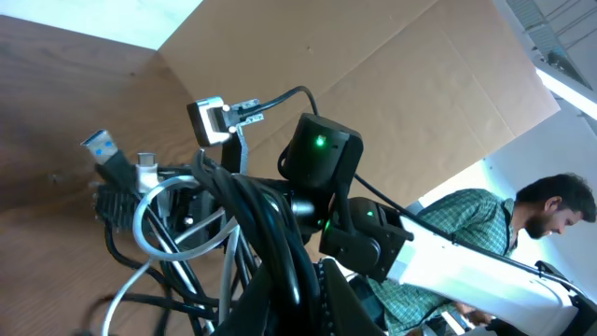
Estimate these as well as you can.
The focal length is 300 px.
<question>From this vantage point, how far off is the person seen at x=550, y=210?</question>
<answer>103.3 cm</answer>
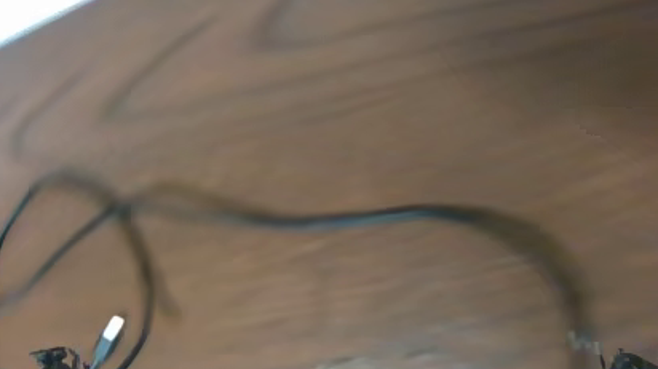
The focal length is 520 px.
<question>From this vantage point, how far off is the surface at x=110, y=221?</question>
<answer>36.8 cm</answer>
